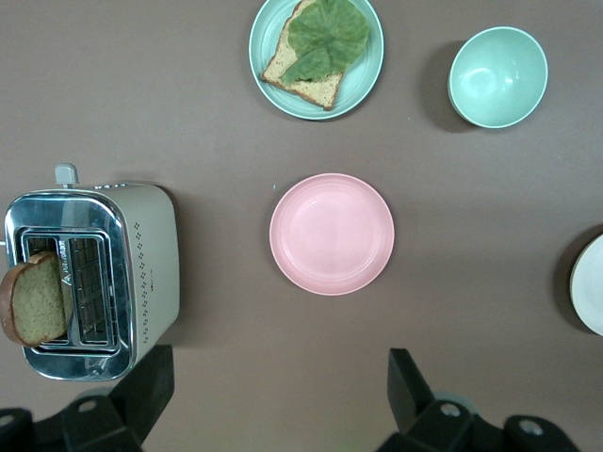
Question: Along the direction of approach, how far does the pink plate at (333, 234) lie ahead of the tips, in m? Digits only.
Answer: 0.444

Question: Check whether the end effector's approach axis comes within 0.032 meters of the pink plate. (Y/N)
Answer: N

